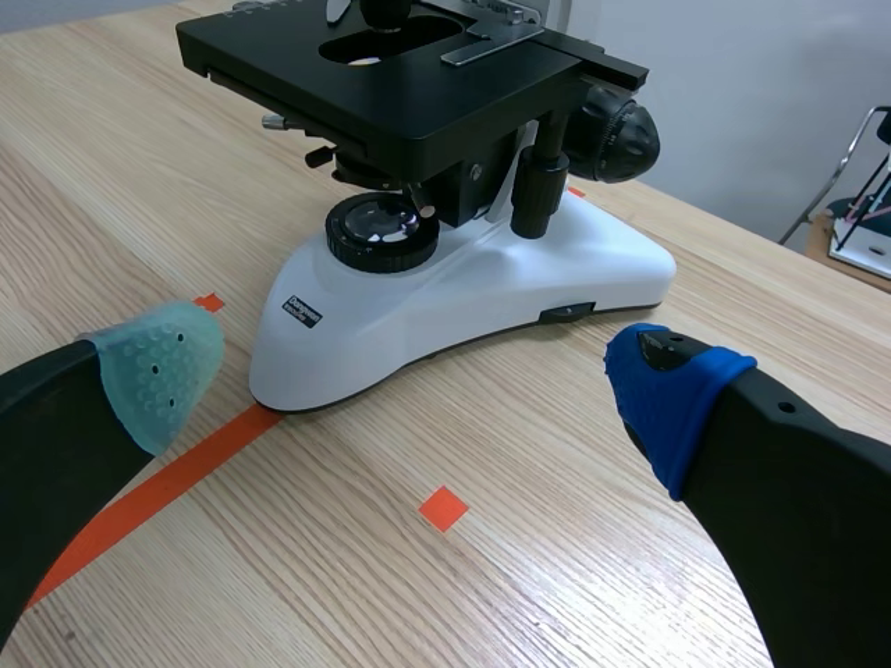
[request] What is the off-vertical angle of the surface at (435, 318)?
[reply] 2°.
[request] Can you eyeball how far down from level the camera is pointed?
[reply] 46°.
